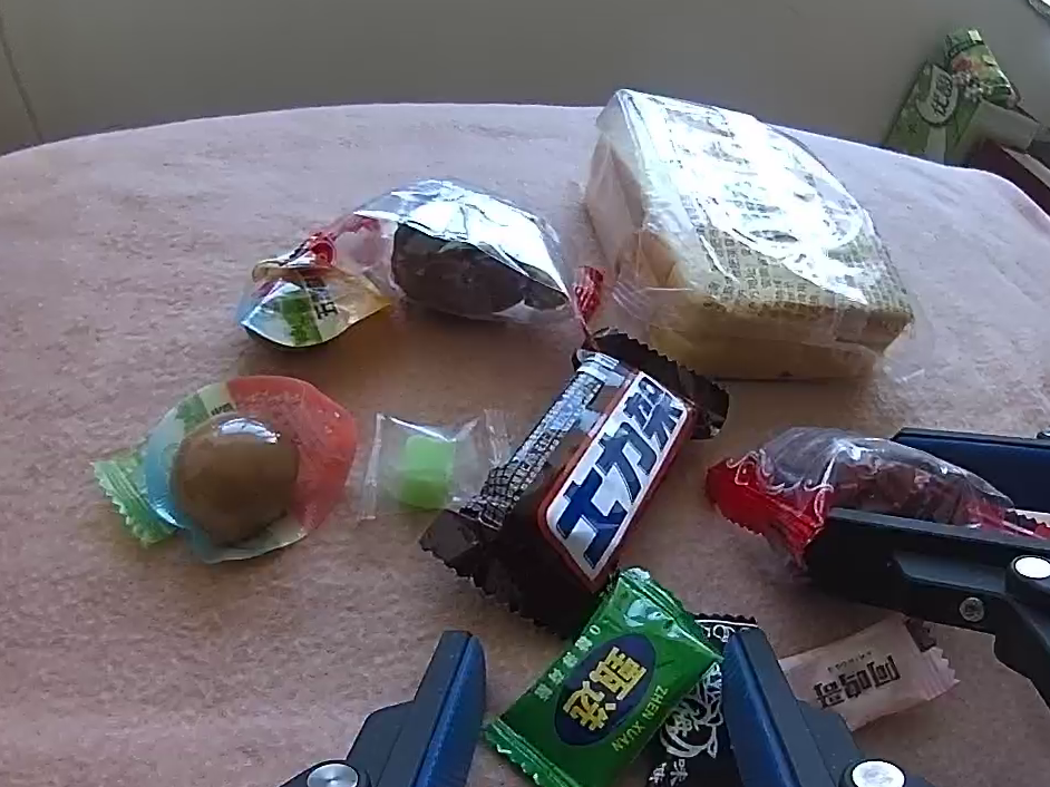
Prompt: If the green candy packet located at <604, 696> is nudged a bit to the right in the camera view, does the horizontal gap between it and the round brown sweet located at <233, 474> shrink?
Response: No.

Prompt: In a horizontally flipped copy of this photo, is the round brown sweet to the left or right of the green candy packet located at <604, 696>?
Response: Right.

